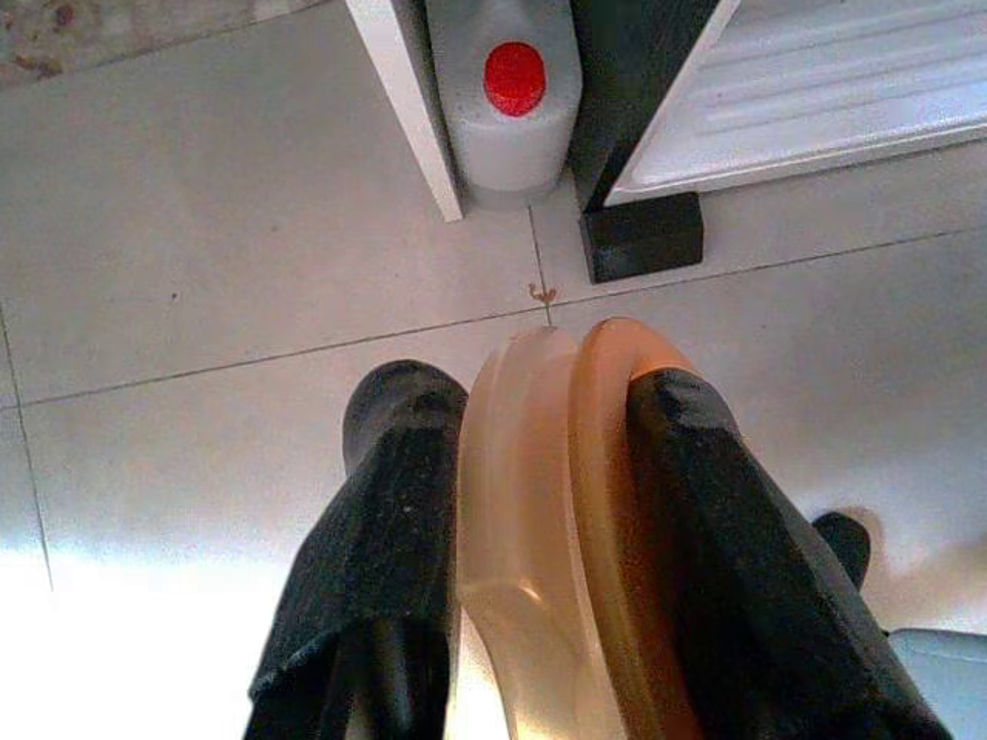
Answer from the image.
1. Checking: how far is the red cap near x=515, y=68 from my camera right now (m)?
about 0.427 meters
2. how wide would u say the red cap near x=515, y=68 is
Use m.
about 0.042 meters
